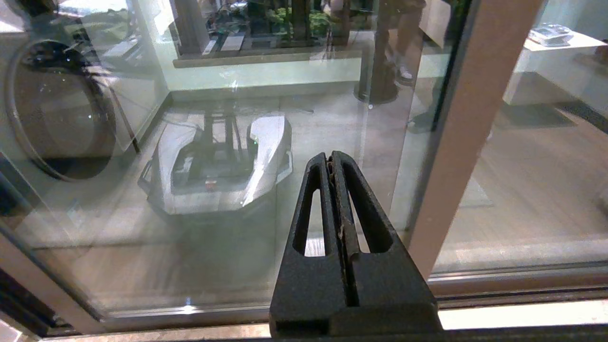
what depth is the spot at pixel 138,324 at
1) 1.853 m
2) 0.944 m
2
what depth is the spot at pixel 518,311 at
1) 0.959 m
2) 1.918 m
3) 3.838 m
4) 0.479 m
1
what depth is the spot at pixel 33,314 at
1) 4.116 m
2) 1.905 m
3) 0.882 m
3
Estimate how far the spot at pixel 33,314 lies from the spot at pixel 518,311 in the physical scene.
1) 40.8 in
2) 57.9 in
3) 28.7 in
2
